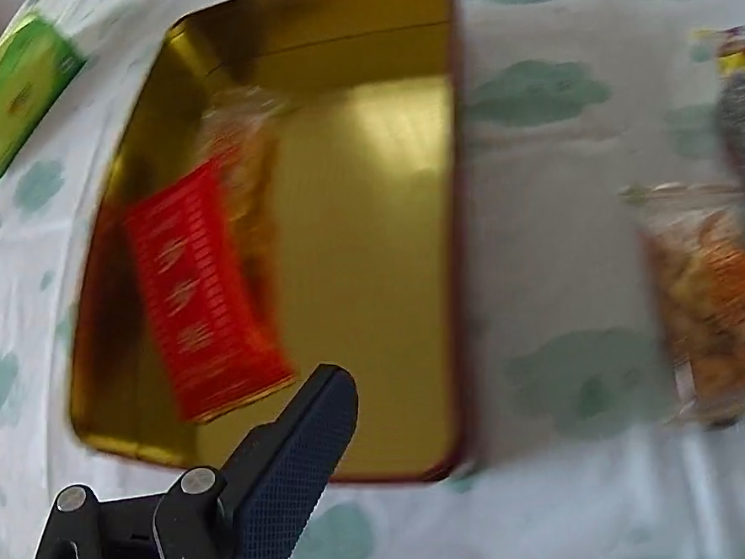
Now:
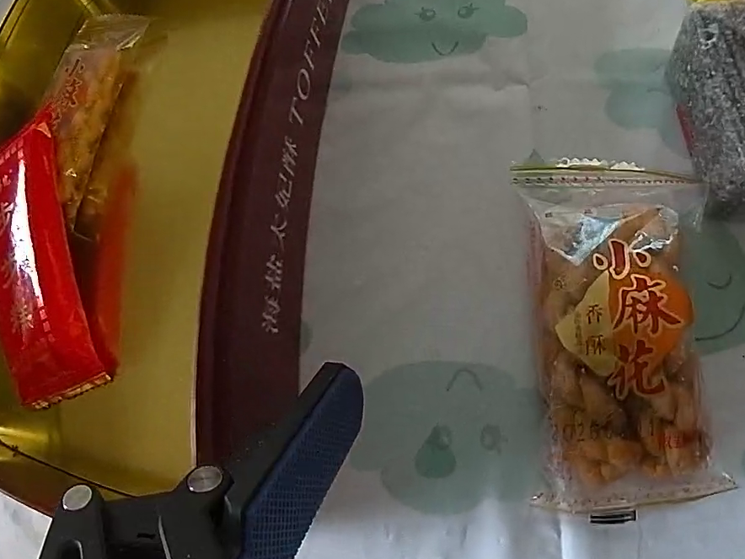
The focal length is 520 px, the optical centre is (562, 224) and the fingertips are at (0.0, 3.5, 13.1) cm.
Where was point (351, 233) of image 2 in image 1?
[509, 249]
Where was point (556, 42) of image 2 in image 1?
[633, 104]
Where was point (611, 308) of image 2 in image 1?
[706, 272]
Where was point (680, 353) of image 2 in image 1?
out of view
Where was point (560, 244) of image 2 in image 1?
[662, 240]
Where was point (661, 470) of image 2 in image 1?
out of view
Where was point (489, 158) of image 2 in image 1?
[601, 188]
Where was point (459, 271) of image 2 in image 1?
[593, 266]
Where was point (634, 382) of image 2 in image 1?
[726, 320]
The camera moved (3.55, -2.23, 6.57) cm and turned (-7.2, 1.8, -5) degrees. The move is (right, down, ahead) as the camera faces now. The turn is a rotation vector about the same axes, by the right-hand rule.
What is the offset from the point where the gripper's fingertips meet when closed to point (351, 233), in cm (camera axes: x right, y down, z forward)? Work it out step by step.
Match in image 1: (509, 249)
Lens distortion: too large to triangulate
Estimated depth ≈ 14.9 cm
Right of the camera ≈ -6.4 cm
Down from the camera ≈ 0.3 cm
Offset = (right, down, depth) - fingertips = (-6.4, 0.3, 14.9) - (0.0, 3.5, 13.1) = (-6.4, -3.2, 1.8) cm
Between the fingers? no
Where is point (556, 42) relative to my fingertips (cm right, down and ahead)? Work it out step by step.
Match in image 1: (633, 104)
Lens distortion: small
With the camera's turn undone = (633, 104) rotated by (7.2, -1.8, 5) degrees = (632, 40)
Disparity in x = 632 - 556 = 76 px
Pixels from centre = 632 - 562 = 70 px
Depth = (focal length · move right - pixels from centre · move ahead) / disparity = (520 · 3.55 - 70 · 6.57) / 76 = (1846 - 459.9) / 76 = 1386.1 / 76 = 18.2 cm
Right of the camera ≈ -0.2 cm
Down from the camera ≈ -6.7 cm
Offset = (right, down, depth) - fingertips = (-0.2, -6.7, 18.2) - (0.0, 3.5, 13.1) = (-0.2, -10.2, 5.1) cm
Between the fingers? no
